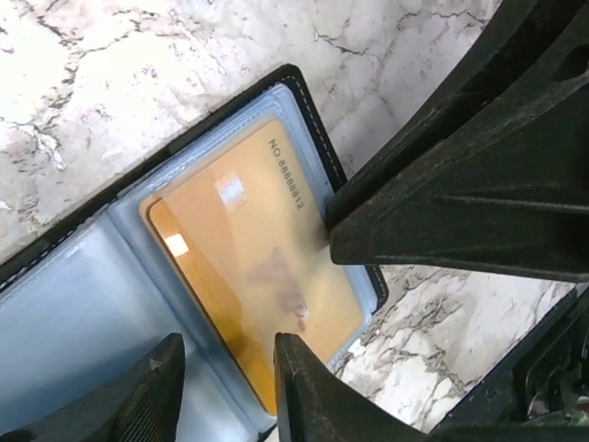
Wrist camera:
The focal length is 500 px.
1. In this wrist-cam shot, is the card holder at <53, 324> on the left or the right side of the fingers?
left
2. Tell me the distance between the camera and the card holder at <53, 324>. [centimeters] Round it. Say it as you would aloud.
thirteen centimetres
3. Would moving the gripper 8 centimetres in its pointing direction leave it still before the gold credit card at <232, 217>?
no
